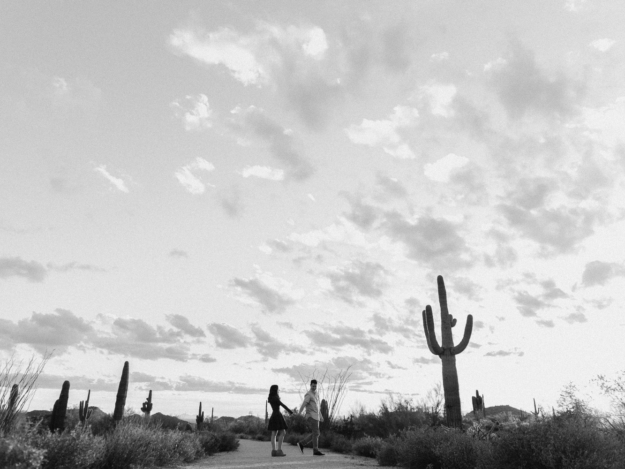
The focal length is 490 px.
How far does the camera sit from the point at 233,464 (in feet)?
40.2

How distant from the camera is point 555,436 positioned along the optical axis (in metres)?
8.69

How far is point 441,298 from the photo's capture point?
1914 centimetres

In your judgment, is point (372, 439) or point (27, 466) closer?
point (27, 466)

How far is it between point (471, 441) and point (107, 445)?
7.61m

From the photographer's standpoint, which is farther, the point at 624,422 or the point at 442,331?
the point at 442,331

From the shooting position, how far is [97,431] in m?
19.5

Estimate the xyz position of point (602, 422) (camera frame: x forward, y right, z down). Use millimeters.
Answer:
(13194, 7728, 5044)

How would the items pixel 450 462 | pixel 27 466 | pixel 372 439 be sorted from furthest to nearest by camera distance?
pixel 372 439
pixel 450 462
pixel 27 466

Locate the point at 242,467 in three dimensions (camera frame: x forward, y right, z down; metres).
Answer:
(11.14, -1.61, 5.33)

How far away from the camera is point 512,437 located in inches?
358

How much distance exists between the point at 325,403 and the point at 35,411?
32.2 m

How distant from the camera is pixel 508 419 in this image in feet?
49.9

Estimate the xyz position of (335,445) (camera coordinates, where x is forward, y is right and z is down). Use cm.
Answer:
(1857, 85, 802)

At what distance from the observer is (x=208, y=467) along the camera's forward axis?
1152 centimetres

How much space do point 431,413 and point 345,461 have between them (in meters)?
10.0

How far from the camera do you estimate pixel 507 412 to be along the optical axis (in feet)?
58.3

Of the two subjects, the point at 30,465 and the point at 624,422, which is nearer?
the point at 30,465

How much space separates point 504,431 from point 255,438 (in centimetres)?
2347

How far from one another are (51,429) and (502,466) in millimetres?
15082

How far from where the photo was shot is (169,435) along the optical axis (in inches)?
502

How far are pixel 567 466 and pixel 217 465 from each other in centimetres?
774

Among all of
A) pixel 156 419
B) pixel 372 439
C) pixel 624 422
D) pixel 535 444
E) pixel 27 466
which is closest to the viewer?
pixel 27 466
